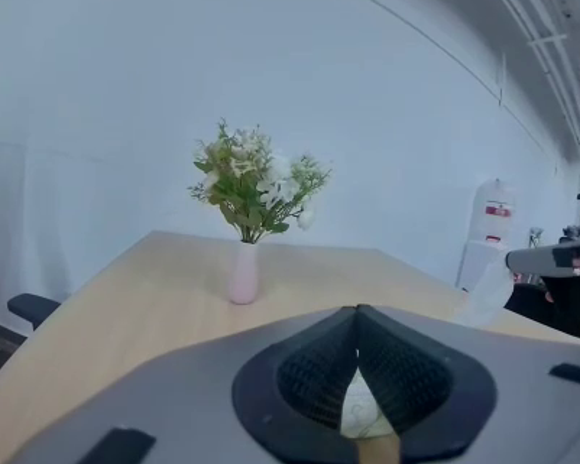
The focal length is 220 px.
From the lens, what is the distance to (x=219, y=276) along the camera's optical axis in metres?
0.554

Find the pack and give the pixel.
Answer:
[359,406]

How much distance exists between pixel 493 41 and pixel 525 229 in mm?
2183

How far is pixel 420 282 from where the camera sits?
2.098 feet

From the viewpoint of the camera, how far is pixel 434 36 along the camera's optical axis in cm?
86.5

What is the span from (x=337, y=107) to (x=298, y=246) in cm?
63.9

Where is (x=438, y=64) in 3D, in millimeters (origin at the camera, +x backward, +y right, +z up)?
(-914, 877, 1076)

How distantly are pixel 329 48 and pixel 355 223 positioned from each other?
0.843 m

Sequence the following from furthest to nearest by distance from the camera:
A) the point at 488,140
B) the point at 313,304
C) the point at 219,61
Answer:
the point at 488,140 > the point at 219,61 > the point at 313,304

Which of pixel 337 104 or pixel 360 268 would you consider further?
pixel 337 104

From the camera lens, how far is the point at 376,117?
2.986 ft

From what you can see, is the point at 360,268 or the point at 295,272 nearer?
the point at 295,272

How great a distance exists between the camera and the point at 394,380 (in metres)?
0.075

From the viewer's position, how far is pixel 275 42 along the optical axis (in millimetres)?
743

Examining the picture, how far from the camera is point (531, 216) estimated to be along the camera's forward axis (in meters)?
1.602

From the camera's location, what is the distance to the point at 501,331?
1.060 feet

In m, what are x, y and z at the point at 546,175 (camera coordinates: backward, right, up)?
(-1.592, 3.434, 0.700)
